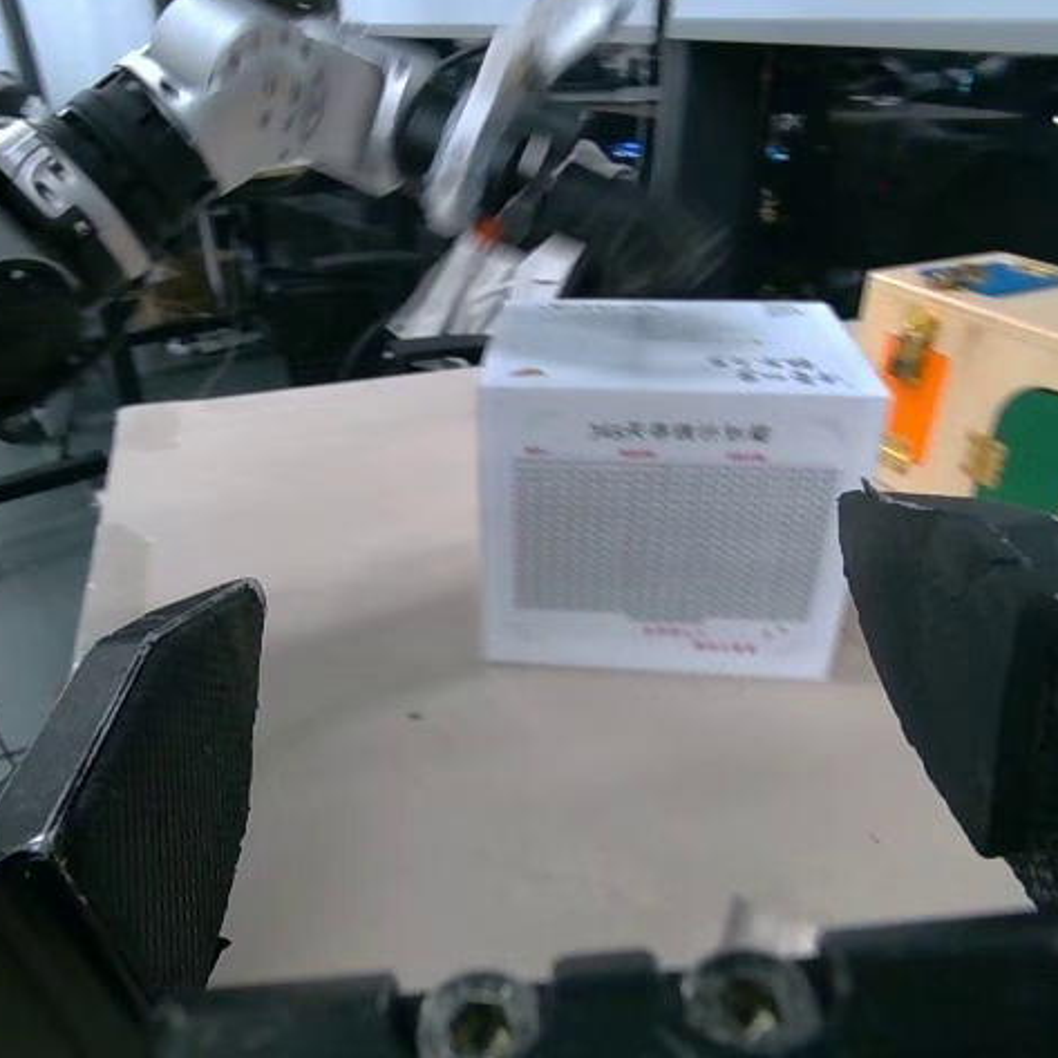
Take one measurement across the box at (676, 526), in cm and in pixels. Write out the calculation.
True span ≈ 17.5 cm
Opposite edges: (670, 669), (686, 303)
Span in the image = sqrt((686 - 670)^2 + (669 - 303)^2) = 366 px
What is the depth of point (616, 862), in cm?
33.5
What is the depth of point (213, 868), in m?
0.079
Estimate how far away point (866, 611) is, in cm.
9.6
